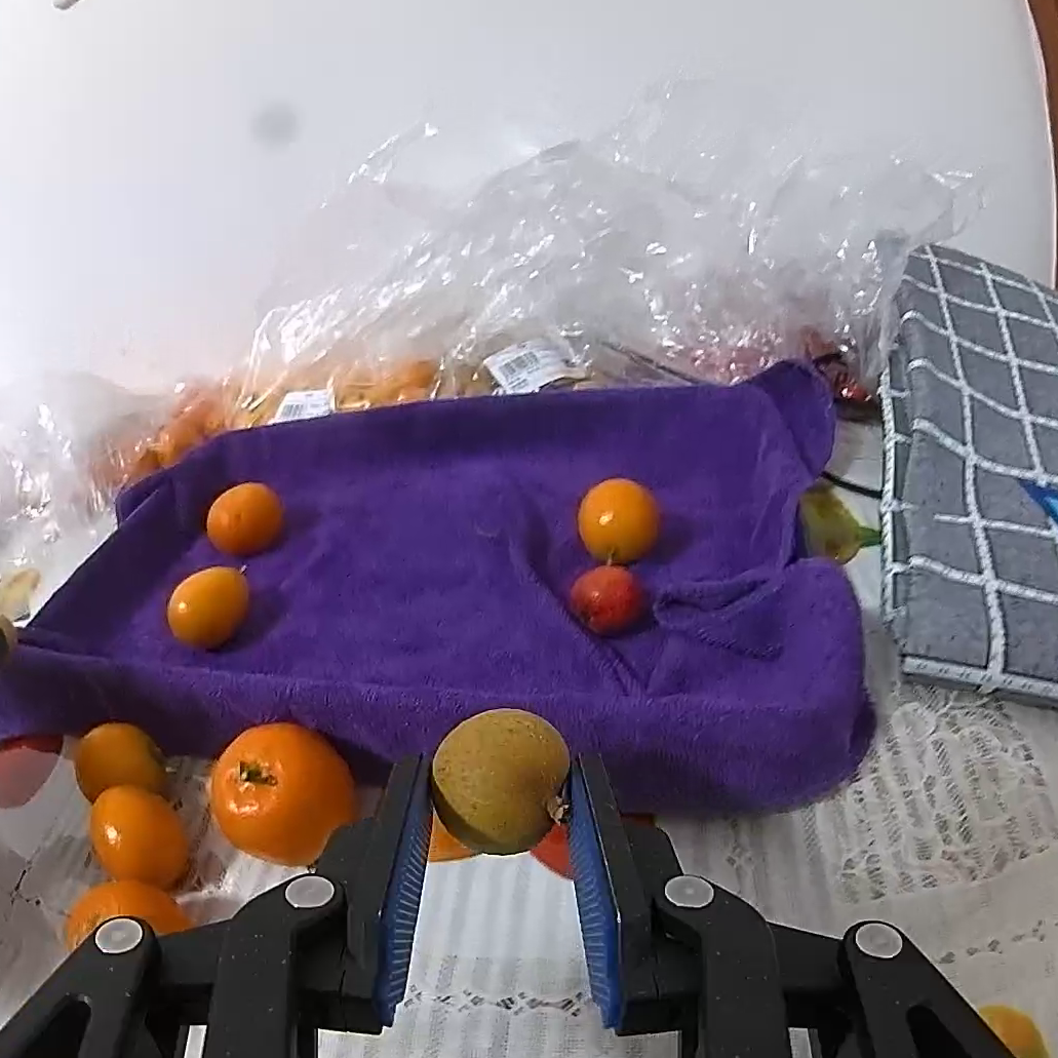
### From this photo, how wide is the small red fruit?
about 2.4 cm

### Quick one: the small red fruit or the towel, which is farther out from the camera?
the towel

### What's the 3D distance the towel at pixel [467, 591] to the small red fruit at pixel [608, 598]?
about 6.6 cm

